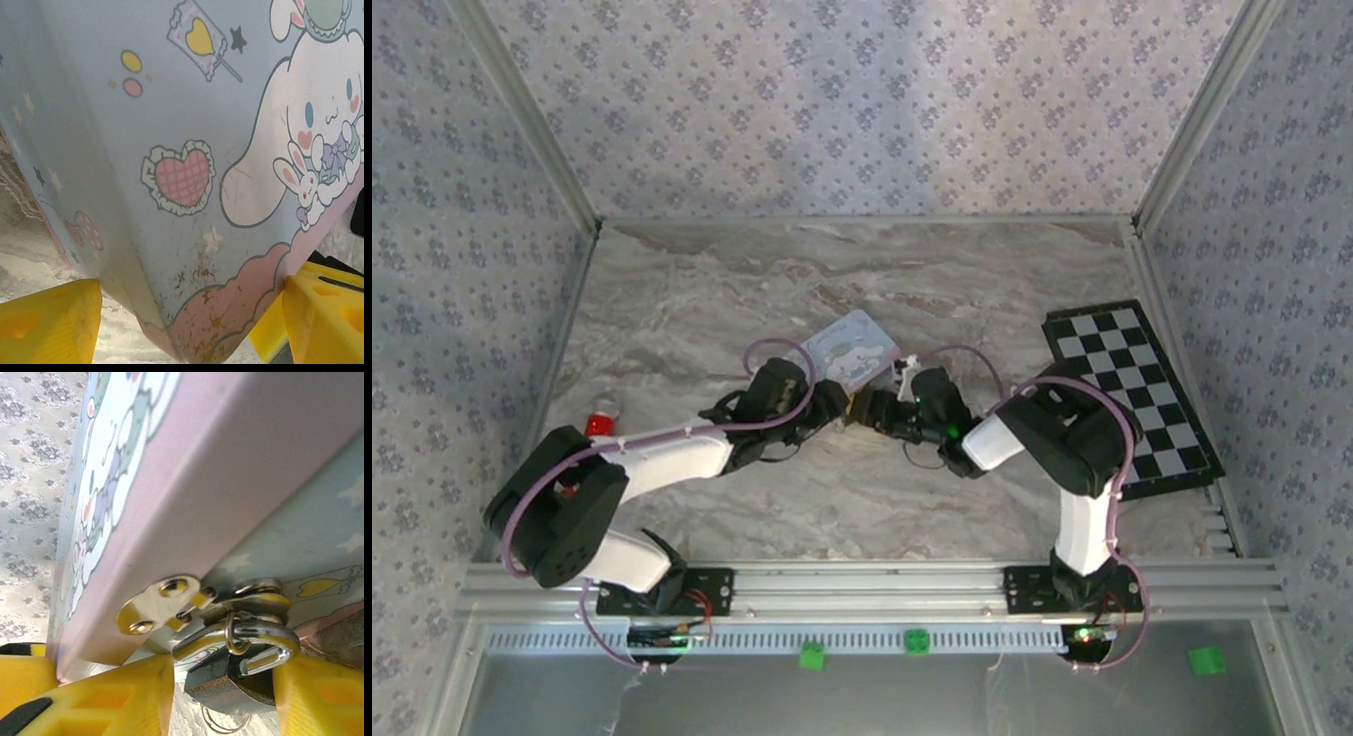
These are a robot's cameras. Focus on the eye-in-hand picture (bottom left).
to get to the small dark padlock at column 227, row 690, which way does the gripper go and how far on each axis 0.1 centimetres right, 0.5 centimetres down and 0.5 centimetres back
